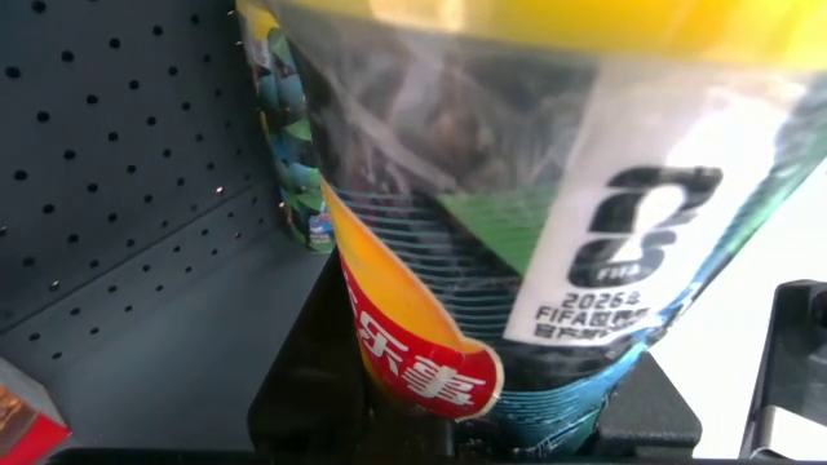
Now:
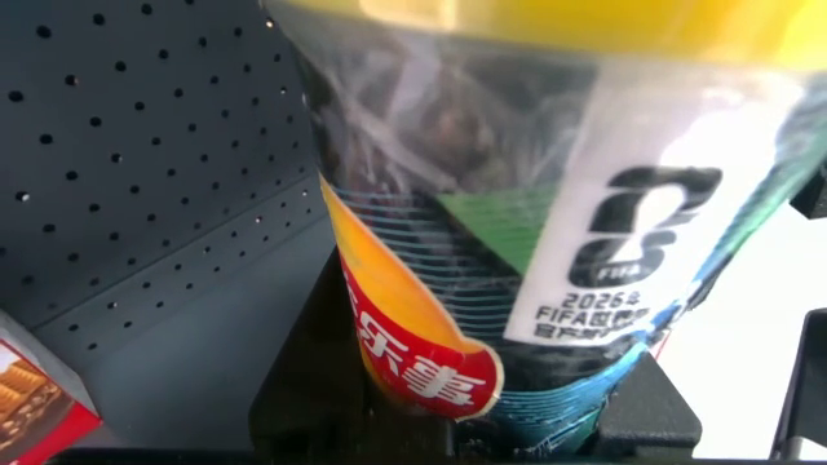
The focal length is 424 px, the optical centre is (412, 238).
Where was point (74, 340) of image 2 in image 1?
[35, 350]
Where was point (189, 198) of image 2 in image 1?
[152, 195]
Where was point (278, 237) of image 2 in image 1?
[252, 234]
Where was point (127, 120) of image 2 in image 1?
[79, 115]
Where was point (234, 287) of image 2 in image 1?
[207, 287]
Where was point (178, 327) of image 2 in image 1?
[150, 330]
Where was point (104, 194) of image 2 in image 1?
[58, 194]
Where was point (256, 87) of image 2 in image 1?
[219, 77]
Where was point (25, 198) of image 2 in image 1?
out of view
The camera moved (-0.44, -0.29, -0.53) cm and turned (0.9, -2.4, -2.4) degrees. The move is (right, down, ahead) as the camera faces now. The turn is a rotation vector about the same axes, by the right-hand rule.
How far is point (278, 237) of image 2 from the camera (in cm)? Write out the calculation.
In image 1: (252, 234)
Lens distortion: small
Without the rotation = (252, 234) rotated by (-0.9, 2.4, 2.4) degrees = (272, 234)
Parallax in x = 272 - 278 = -6 px, too small to triangulate
Depth ≈ 38.6 cm
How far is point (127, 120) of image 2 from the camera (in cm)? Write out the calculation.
In image 1: (79, 115)
Lens distortion: small
Without the rotation = (79, 115) rotated by (-0.9, 2.4, 2.4) degrees = (113, 113)
Parallax in x = 113 - 127 = -14 px
Pixels from centre = 113 - 412 = -299 px
Depth = (focal length × move right - pixels from centre × move ahead) / parallax = (424 × (-0.44) - (-299) × (-0.53)) / (-14) = (-186.56 - 158.47) / (-14) = -345.03 / (-14) = 24.6 cm
